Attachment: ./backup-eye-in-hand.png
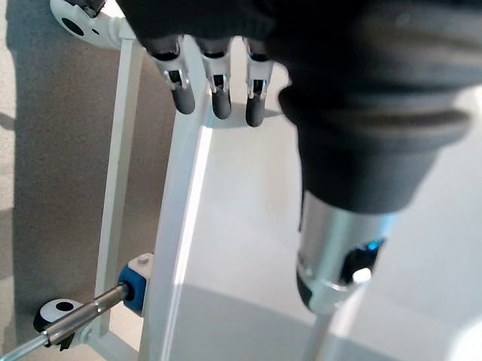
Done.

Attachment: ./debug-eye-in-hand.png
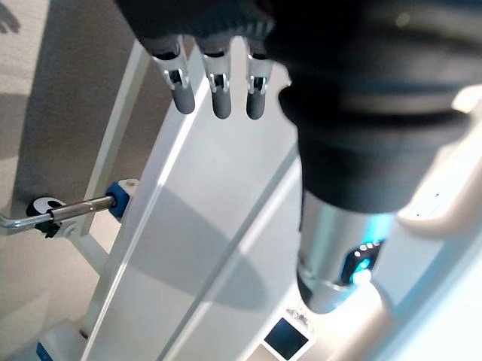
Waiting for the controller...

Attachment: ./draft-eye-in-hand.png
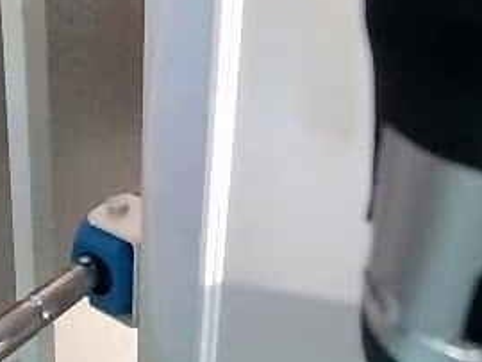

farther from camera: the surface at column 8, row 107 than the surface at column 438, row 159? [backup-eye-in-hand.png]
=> Yes
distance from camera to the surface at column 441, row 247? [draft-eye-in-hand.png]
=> Measured from the camera, the surface at column 441, row 247 is 7.3 centimetres away.
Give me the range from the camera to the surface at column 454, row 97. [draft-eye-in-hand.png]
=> The estimated depth of the surface at column 454, row 97 from the camera is 6.1 centimetres.
